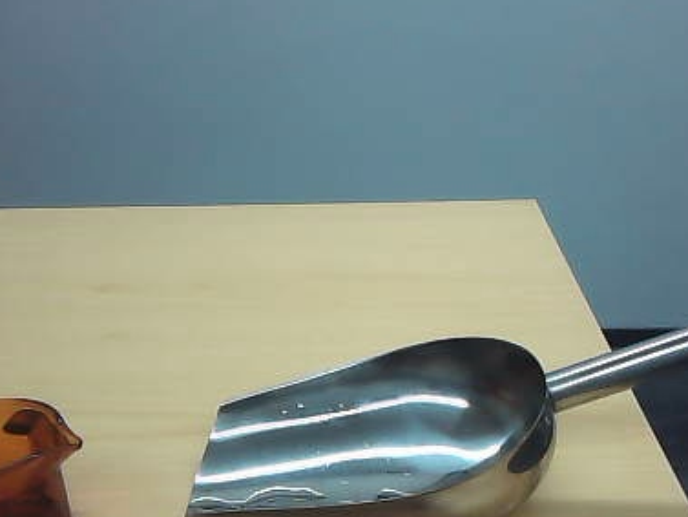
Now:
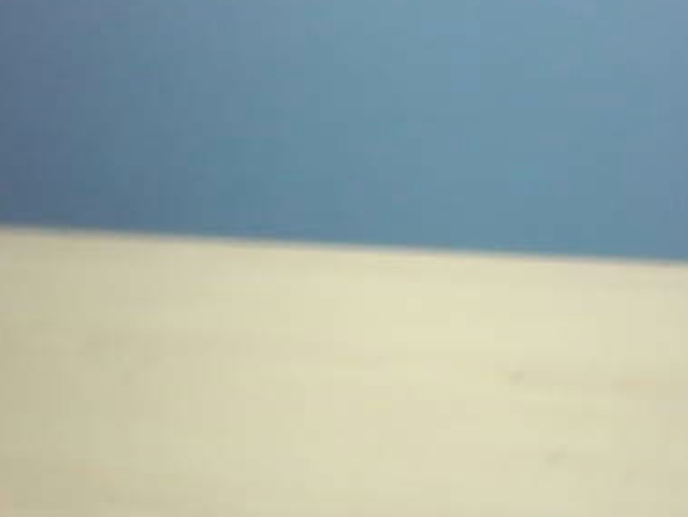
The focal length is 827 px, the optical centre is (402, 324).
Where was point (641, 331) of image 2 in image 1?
[238, 249]
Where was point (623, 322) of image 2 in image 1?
[225, 244]
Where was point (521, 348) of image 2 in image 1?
[123, 267]
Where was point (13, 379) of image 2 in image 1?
out of view
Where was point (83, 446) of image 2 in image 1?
out of view
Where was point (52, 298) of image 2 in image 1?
out of view
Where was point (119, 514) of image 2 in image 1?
out of view
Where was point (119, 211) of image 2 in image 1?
out of view
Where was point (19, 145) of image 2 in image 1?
out of view
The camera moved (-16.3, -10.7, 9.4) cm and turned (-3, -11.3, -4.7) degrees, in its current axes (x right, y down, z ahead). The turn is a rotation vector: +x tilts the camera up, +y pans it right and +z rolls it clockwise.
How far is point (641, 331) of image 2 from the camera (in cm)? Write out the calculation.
Match in image 1: (238, 249)
Lens distortion: small
Corrected for the turn = (238, 249) rotated by (3, 11.3, 4.7) degrees = (411, 200)
Shift in x = 411 − 641 = -230 px
Pixels from centre = 411 − 402 = 9 px
Depth = (focal length × move right − pixels from centre × move ahead) ÷ shift = (827 × (-16.3) − 9 × 9.4) ÷ (-230) = (-13480.1 − 84.6) ÷ (-230) = -13564.7 ÷ (-230) = 59.0 cm
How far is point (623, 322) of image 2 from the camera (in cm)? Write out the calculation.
Match in image 1: (225, 244)
Lens distortion: small
Corrected for the turn = (225, 244) rotated by (3, 11.3, 4.7) degrees = (399, 195)
Shift in x = 399 − 623 = -224 px
Pixels from centre = 399 − 402 = -3 px
Depth = (focal length × move right − pixels from centre × move ahead) ÷ shift = (827 × (-16.3) − (-3) × 9.4) ÷ (-224) = (-13480.1 − (-28.2)) ÷ (-224) = -13451.9 ÷ (-224) = 60.1 cm
